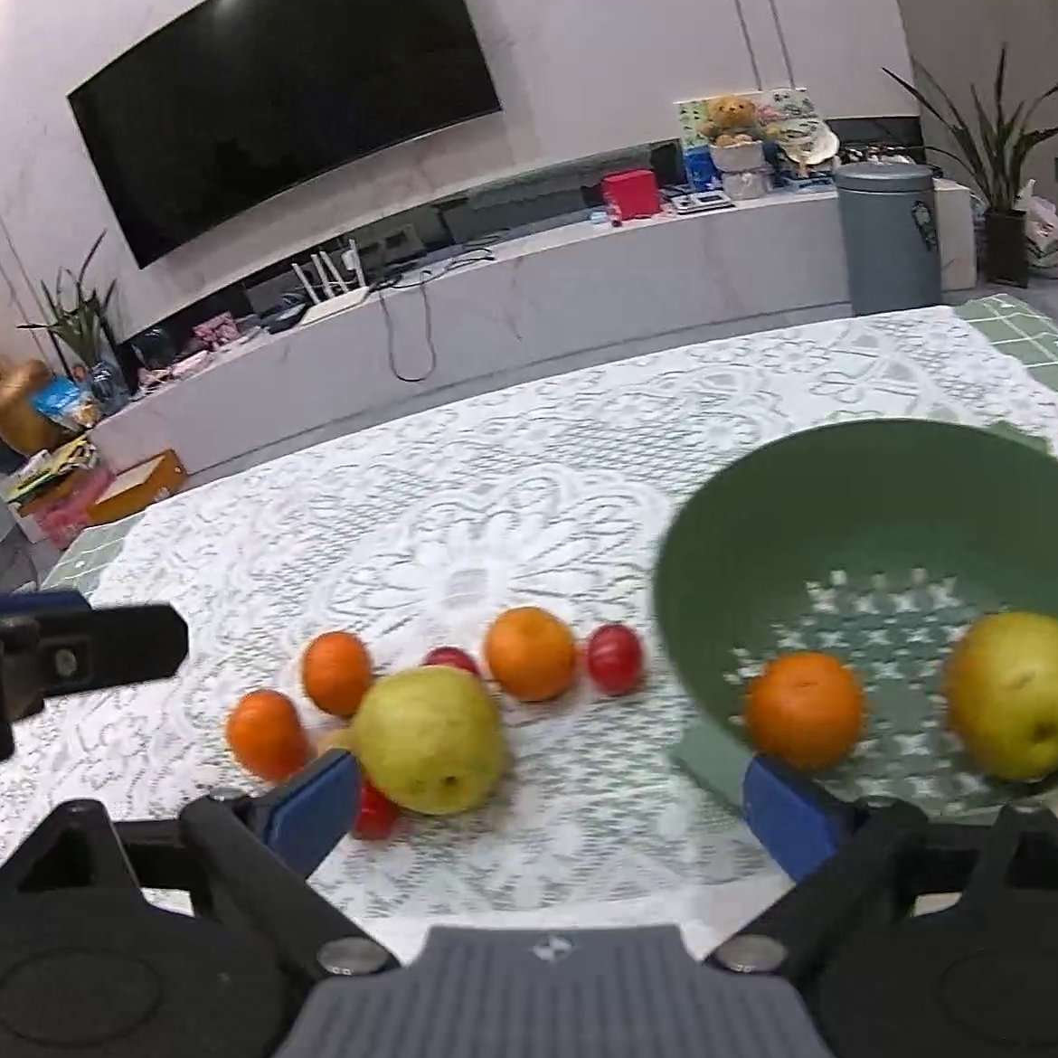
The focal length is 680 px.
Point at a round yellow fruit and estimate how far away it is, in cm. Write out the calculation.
Position in the image: (430, 748)
Endpoints: (411, 669), (444, 813)
Size in pixels = √((444 − 411)² + (813 − 669)²) = 148 px
Physical size ≈ 6.1 cm
Distance = focal length × physical size ÷ size in pixels = 680 × 6.1 ÷ 148 = 28.0 cm
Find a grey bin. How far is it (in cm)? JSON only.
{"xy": [888, 201], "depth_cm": 120.4}
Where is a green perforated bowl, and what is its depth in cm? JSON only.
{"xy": [868, 540], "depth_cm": 30.5}
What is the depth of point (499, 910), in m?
0.249
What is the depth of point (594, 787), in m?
0.281
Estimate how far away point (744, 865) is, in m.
0.235
